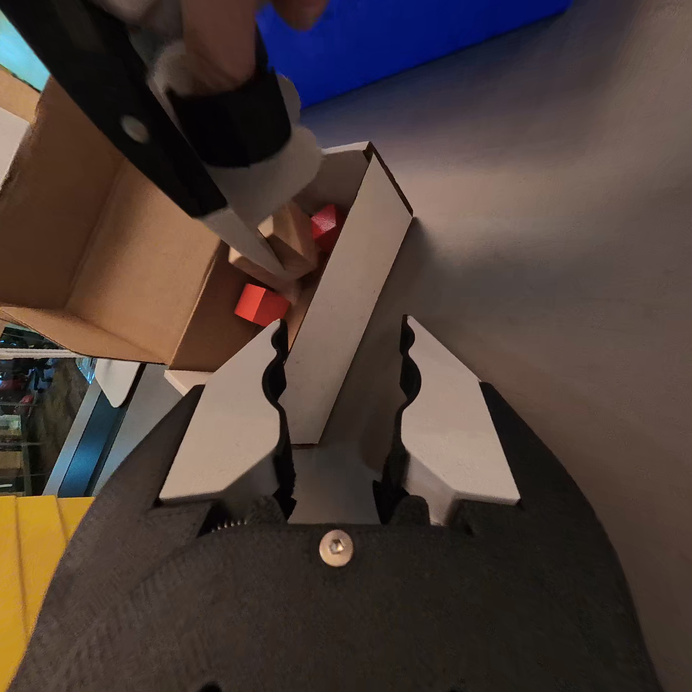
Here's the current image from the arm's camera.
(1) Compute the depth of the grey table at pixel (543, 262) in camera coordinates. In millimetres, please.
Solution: 129 mm
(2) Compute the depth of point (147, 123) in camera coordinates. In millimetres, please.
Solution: 84 mm
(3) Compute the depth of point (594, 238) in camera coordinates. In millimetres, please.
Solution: 120 mm
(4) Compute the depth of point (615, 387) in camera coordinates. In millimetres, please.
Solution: 104 mm
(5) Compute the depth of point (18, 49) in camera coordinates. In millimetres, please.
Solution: 2720 mm
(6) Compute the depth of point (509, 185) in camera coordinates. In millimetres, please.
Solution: 148 mm
